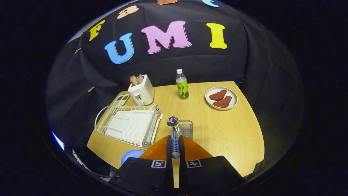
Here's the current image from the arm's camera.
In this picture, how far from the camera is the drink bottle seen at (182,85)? That's 46.8 centimetres.
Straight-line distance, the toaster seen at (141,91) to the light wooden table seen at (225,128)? Straight line: 49.8 centimetres.
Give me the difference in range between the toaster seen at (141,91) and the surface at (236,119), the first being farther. My estimate is 13.0 centimetres.
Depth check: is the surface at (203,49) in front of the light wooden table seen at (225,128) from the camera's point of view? no
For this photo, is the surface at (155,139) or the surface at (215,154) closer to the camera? Looks like the surface at (215,154).
